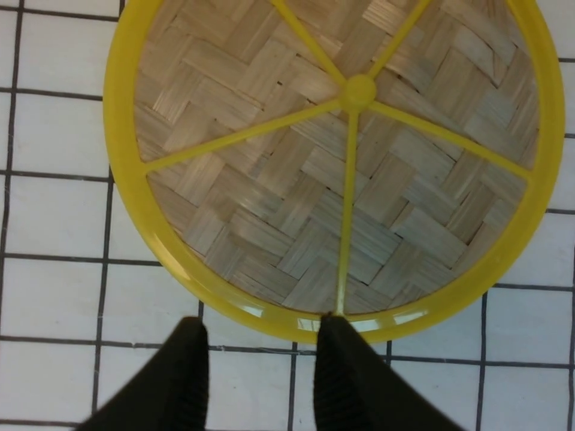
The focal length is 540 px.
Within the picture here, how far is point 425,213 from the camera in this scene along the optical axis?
249 mm

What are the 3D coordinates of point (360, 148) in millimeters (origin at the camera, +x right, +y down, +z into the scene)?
(32, -30, 240)

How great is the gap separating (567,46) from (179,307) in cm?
23.9

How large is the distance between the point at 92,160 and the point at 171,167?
0.146 feet

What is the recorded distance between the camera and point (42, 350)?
250 millimetres

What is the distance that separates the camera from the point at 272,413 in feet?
0.870

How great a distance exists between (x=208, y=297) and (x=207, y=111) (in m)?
0.084

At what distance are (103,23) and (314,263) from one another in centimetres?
15.5

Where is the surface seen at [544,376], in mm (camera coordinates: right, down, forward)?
(130, 83, 285)

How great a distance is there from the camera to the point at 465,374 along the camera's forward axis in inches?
11.01

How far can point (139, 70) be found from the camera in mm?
244

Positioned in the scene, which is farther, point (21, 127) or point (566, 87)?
point (566, 87)

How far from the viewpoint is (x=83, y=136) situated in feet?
0.843

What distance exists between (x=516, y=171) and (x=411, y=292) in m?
0.076

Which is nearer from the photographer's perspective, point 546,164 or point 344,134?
point 344,134

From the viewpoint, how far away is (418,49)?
247 mm

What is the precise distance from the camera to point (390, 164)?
9.56 inches

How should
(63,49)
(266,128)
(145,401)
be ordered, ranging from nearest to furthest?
(145,401) < (266,128) < (63,49)

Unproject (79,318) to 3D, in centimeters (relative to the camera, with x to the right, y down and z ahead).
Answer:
(-10.0, 4.9, 25.3)

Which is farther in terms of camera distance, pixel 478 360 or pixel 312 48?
pixel 478 360

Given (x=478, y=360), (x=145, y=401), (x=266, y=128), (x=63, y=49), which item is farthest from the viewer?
(x=478, y=360)

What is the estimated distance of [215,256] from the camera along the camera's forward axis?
0.799 feet

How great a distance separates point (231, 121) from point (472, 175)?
0.370 ft
